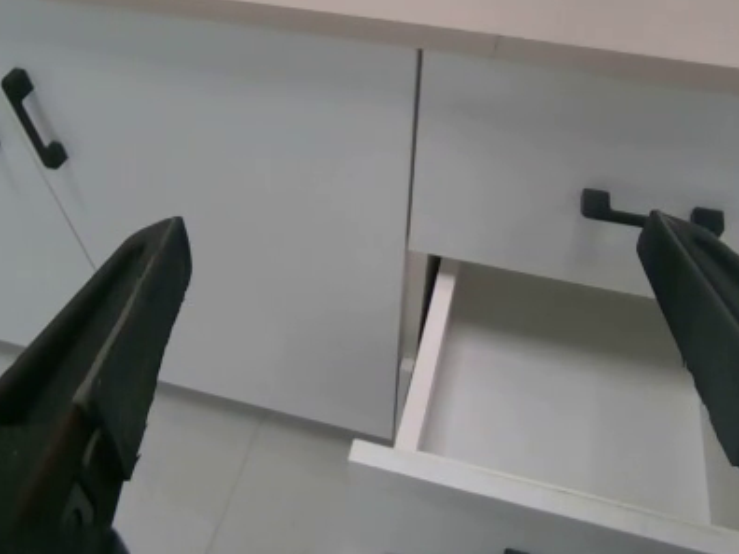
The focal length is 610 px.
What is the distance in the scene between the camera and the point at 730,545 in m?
0.40

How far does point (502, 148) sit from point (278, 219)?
22.9 cm

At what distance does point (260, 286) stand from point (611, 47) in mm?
427

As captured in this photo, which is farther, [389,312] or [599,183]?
[389,312]

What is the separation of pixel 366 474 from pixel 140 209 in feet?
1.19

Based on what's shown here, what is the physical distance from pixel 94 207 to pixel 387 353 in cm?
35.7

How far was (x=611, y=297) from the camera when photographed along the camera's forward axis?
2.421ft

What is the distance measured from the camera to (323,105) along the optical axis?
1.547 ft

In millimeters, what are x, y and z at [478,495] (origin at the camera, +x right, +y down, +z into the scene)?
(75, 152, 429)

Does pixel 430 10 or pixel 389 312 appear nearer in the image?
pixel 430 10

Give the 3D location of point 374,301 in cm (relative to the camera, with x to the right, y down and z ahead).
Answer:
(0.4, 2.4, 63.4)

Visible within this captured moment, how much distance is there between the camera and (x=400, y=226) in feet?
1.79

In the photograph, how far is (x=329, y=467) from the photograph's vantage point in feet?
3.02

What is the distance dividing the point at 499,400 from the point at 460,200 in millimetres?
257

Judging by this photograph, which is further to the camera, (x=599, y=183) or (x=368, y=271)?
(x=368, y=271)

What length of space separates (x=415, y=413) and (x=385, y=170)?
0.20 m

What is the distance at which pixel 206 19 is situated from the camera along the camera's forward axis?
0.44 metres

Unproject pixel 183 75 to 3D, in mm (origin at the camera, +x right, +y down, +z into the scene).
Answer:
(-149, -162, 486)

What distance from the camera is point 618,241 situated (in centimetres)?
49.4

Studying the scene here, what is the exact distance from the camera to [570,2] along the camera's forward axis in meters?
0.41

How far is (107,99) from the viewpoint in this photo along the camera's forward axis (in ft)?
1.73
